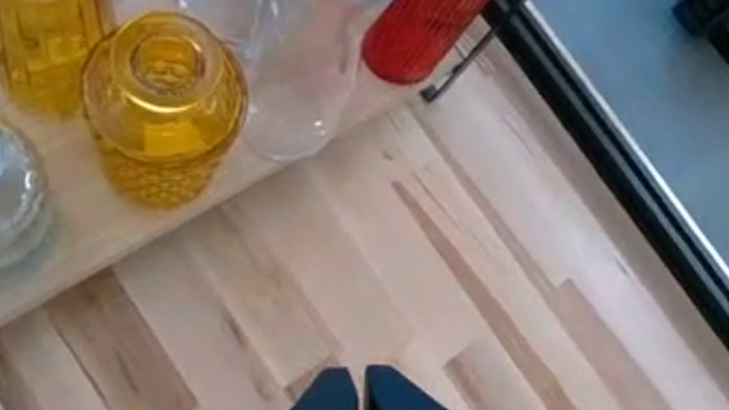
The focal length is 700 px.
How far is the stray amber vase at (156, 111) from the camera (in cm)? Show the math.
Physical size: about 7.0 cm
Edge pixels: (94, 134), (244, 80)
Size in the image = sqrt((244 - 94)^2 + (134 - 80)^2) = 159 px
Distance = focal length * physical size / size in the image = 700 * 7.0 / 159 = 30.8 cm
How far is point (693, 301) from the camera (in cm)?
48.5
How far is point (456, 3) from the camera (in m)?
0.35
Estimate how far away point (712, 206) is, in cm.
160.8
